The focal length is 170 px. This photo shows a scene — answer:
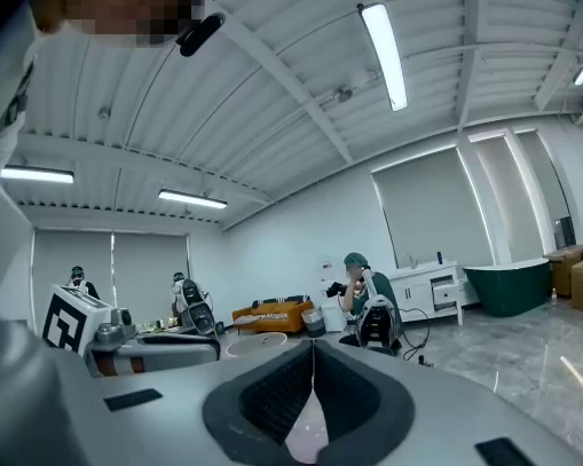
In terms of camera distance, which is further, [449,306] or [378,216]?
[378,216]

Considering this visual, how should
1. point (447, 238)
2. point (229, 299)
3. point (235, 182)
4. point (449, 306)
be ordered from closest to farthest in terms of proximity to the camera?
point (449, 306), point (447, 238), point (235, 182), point (229, 299)

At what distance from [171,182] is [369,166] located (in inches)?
135.84

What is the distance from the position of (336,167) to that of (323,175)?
0.269 metres

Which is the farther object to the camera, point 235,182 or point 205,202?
point 235,182

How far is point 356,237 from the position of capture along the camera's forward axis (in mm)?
2848

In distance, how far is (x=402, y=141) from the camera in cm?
227.8

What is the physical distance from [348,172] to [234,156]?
198.1 cm

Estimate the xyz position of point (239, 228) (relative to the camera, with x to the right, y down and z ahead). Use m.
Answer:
(-1.371, -0.135, 4.585)

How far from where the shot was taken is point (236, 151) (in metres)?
2.448

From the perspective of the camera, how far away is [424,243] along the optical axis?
87.93 inches

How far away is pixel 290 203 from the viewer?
371.9cm

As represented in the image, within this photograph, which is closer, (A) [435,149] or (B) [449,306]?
(B) [449,306]

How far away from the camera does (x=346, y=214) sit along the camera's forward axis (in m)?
3.000

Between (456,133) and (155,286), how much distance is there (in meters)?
6.656

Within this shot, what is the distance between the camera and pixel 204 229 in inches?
177.80

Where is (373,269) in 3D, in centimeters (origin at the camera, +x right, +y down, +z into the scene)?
(136.4, 59.1, 261.1)

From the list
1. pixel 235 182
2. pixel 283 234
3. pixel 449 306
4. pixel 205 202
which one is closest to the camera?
pixel 449 306

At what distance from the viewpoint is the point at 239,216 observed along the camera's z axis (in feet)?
14.402

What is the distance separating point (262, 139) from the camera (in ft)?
7.512

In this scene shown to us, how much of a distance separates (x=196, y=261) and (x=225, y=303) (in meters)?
1.325

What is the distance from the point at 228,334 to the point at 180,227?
2838 mm

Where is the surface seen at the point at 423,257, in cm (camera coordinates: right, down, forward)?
(204.0, 32.8, 221.6)
